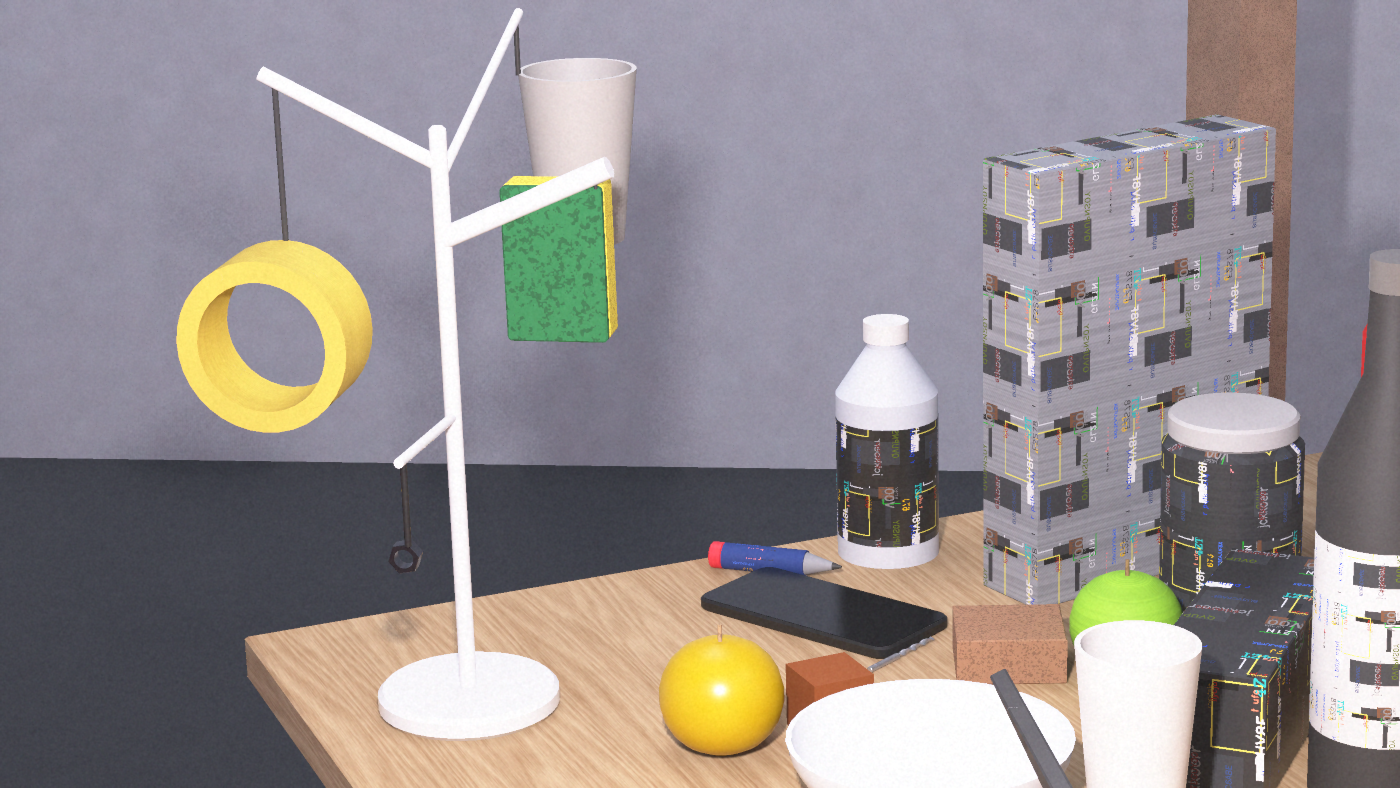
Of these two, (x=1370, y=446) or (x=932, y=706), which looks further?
(x=932, y=706)

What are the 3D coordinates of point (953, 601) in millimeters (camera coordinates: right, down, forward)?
(163, 133, 1944)

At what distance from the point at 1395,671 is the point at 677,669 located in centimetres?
39.5

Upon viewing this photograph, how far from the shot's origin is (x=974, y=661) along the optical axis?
180.8 cm

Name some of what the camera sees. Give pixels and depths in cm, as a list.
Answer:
- jar [1228, 485]: 181.2 cm

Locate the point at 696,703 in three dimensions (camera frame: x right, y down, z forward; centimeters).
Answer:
(-0.2, 17.3, 169.4)

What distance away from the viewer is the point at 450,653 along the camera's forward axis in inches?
74.20

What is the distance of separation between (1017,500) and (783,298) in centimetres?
263.3

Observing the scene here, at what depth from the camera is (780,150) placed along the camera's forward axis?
447.6 cm

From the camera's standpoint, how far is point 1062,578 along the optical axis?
6.331 ft

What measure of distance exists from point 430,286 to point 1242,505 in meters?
2.90

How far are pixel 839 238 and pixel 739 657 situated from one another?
2.83m

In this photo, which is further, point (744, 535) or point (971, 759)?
point (744, 535)

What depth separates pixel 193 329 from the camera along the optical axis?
5.623ft

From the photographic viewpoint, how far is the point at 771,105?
445.7 centimetres

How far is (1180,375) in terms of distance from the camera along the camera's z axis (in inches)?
76.57

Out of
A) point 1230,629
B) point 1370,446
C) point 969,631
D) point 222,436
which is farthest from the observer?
point 222,436

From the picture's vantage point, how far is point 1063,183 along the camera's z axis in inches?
72.89
